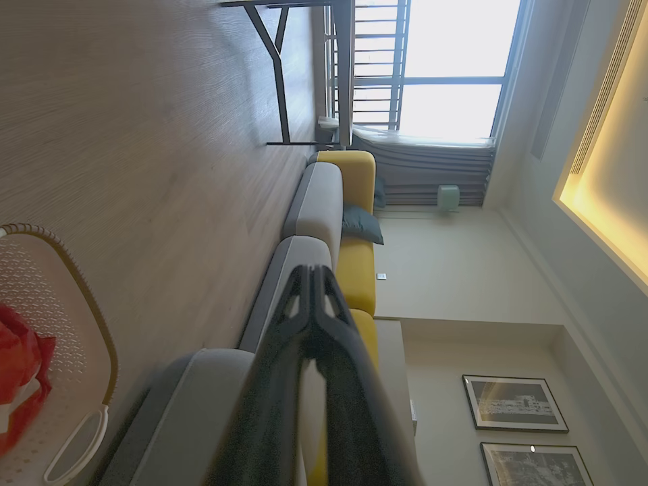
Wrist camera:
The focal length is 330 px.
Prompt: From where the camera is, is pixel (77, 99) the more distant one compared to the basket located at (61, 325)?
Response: Yes.

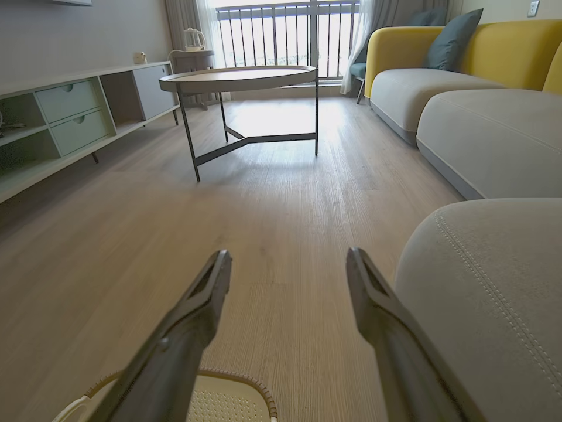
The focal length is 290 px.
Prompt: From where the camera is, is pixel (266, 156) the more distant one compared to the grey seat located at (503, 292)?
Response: Yes.

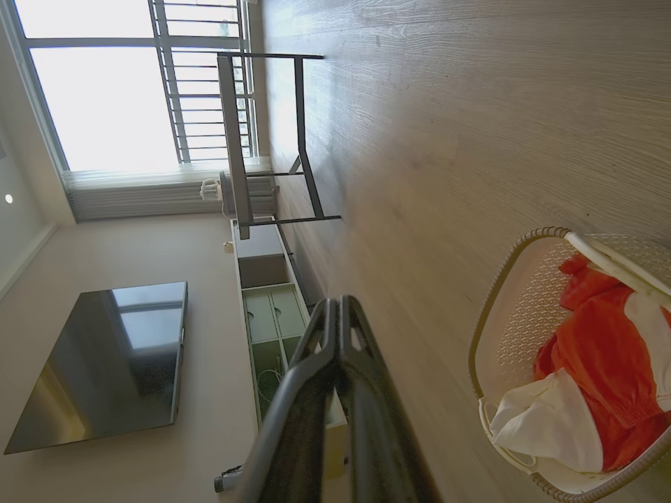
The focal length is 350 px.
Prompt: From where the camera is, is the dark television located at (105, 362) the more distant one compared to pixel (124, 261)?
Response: No.

